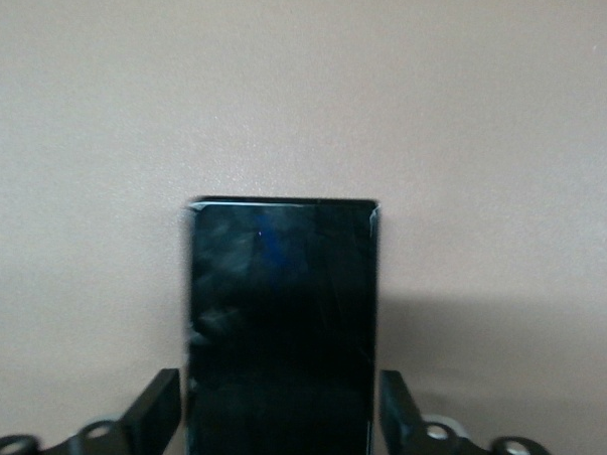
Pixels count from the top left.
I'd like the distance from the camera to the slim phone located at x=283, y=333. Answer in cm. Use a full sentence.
From the lens, the slim phone located at x=283, y=333 is about 14.2 cm away.
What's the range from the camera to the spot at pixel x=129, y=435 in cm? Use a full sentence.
From the viewpoint of this photo, the spot at pixel x=129, y=435 is 11.3 cm away.
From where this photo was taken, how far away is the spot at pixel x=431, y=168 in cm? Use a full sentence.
From the viewpoint of this photo, the spot at pixel x=431, y=168 is 17.2 cm away.
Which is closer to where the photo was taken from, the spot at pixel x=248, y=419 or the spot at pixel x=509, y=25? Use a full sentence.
Of the two, the spot at pixel x=248, y=419 and the spot at pixel x=509, y=25, the one nearest the camera is the spot at pixel x=248, y=419.
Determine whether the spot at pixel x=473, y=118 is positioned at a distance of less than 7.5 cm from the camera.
no
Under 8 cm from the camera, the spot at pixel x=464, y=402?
no
